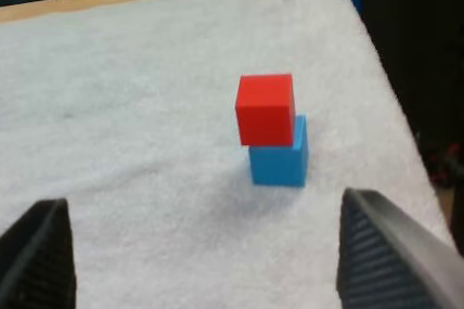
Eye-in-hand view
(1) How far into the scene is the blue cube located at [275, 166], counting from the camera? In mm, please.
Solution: approx. 499 mm
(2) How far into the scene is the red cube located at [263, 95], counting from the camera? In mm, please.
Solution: approx. 477 mm
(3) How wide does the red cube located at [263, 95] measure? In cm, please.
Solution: approx. 4.0 cm
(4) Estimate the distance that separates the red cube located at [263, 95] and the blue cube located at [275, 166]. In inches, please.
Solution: approx. 2.3 in
